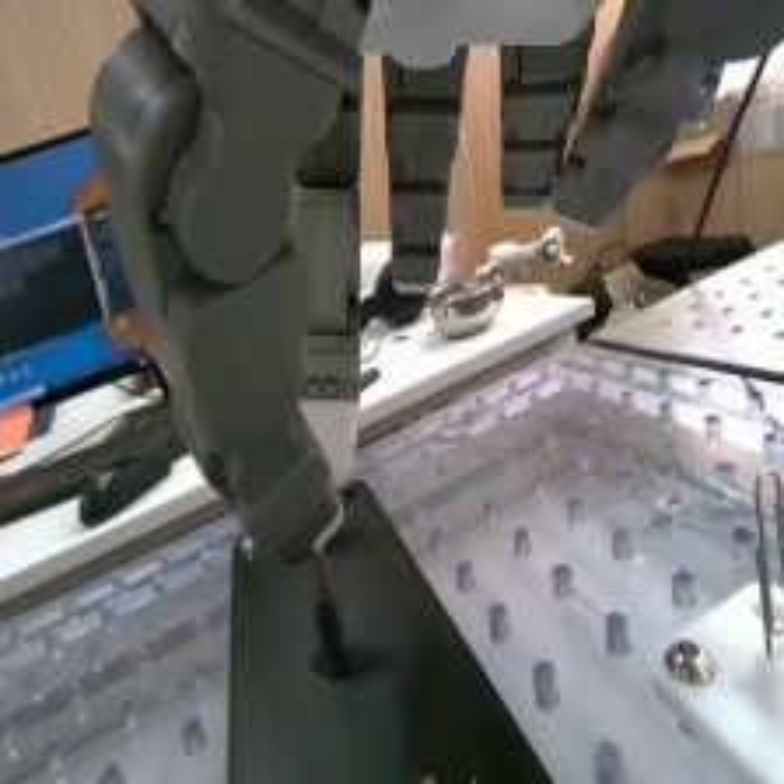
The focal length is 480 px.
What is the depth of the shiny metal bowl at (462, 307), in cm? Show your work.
Real size ≈ 11.0 cm
Edge pixels: (431, 317), (501, 296)
Apparent size = √((501 − 431)² + (317 − 296)²) = 73 px
Depth = focal length × real size ÷ apparent size = 480 × 11.0 ÷ 73 = 72.3 cm
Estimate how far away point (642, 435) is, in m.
0.22
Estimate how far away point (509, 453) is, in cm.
24.3
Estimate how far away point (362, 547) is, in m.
0.20
